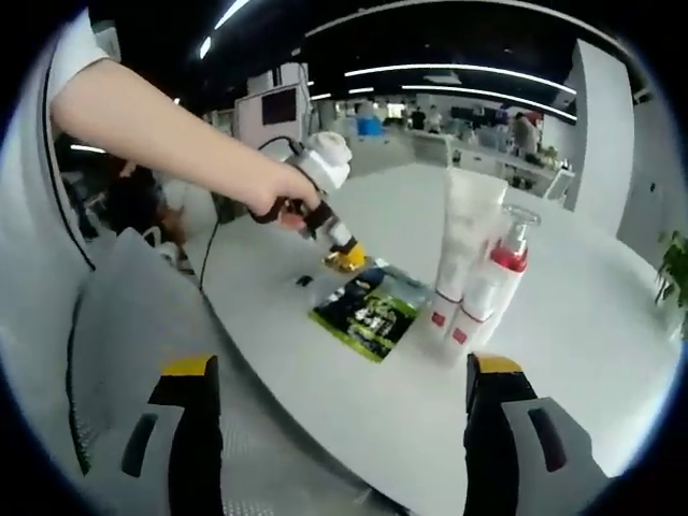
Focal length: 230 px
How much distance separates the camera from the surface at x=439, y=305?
approx. 20.4 cm
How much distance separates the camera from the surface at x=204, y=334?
approx. 26.4 cm
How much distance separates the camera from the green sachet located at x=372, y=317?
approx. 28.2 cm
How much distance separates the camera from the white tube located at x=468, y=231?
approx. 19.5 cm
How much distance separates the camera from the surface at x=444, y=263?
approx. 19.8 cm
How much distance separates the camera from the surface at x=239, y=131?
approx. 74.5 cm
